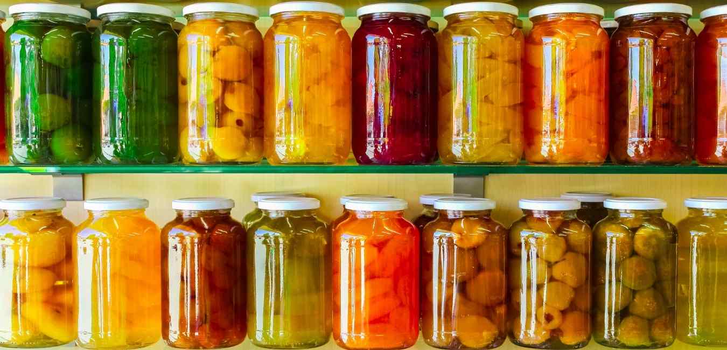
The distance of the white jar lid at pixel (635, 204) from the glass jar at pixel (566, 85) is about 16.1 centimetres.
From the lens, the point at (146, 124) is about 115.7 centimetres away.
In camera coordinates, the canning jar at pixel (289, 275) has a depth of 119.0 centimetres.
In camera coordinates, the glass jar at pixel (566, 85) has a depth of 116.5 centimetres.
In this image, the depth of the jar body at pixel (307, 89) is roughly 115.8 centimetres.
